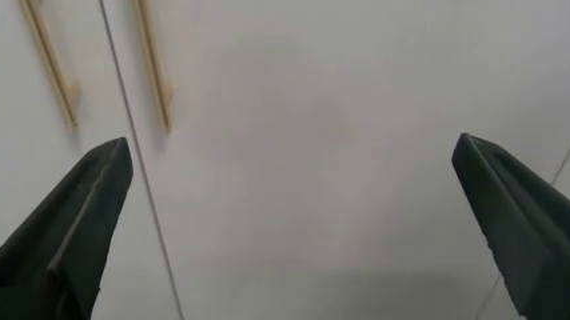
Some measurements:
depth of the surface at (160, 240): 49.7 cm.
the surface at (382, 267) or the surface at (266, 44) in front: The surface at (266, 44).
the surface at (366, 166) z distance from camera: 41.7 cm.
the surface at (259, 75) range from camera: 35.4 cm.
the surface at (275, 19) camera distance: 32.2 cm.
